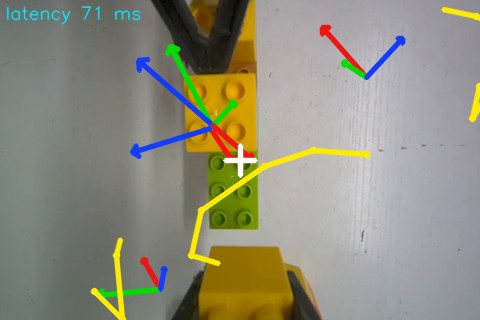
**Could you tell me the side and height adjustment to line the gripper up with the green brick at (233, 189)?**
0.7cm to the left, then 2.5cm up.

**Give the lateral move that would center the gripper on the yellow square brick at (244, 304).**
0.1cm to the left.

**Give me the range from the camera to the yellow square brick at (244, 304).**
7.1cm.

